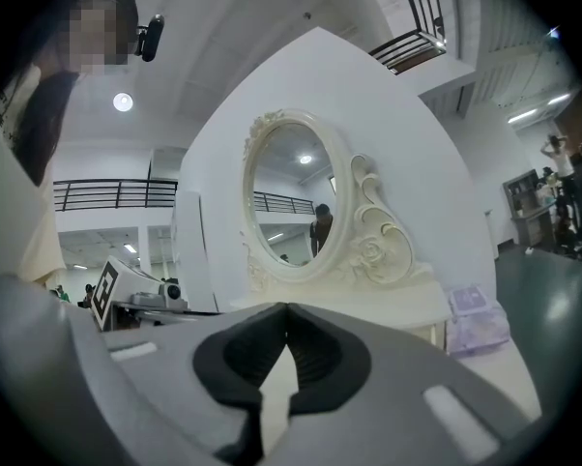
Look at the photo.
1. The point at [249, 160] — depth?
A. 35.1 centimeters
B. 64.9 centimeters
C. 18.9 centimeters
B
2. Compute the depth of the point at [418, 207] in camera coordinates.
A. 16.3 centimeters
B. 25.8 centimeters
B
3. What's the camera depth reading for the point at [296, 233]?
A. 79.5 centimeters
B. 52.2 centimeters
B
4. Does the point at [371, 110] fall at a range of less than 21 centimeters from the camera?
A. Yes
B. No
B
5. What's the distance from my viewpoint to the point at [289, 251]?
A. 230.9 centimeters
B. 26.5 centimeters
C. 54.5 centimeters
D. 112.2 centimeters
C
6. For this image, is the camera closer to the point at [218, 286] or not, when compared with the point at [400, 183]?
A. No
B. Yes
A
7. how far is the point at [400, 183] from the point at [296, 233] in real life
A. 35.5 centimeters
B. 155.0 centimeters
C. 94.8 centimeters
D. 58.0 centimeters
A
